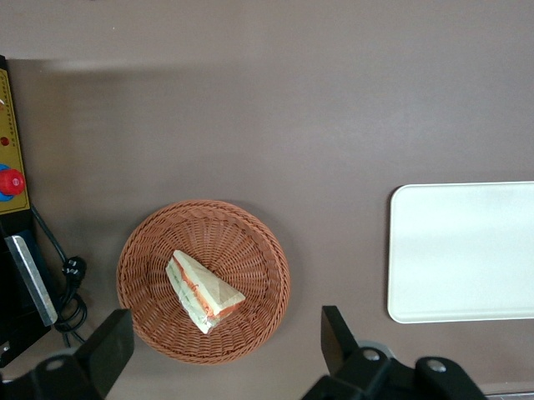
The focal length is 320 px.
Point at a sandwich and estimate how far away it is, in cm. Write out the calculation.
Position in the image: (202, 291)
Edges: (181, 305), (211, 272)
Apparent size = sqrt((211 - 181)^2 + (305 - 272)^2) = 45 px
Physical size ≈ 7.1 cm
Depth = focal length * physical size / apparent size = 320 * 7.1 / 45 = 50.5 cm
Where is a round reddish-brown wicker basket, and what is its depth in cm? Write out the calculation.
Position in the image: (258, 249)
Edges: (117, 282), (289, 282)
Apparent size = 289 - 117 = 172 px
Physical size ≈ 29.1 cm
Depth = focal length * physical size / apparent size = 320 * 29.1 / 172 = 54.1 cm
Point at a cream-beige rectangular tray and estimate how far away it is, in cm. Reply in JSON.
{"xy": [463, 249], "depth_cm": 60.2}
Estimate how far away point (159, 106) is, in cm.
56.0
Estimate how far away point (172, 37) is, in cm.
54.6
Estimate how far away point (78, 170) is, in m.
0.572
